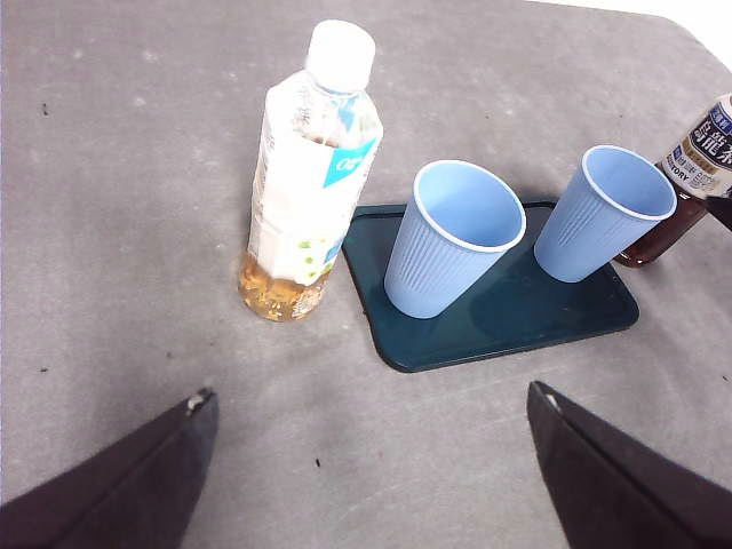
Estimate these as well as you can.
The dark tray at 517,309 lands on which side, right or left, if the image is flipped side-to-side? left
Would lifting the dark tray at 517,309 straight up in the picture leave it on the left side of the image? no
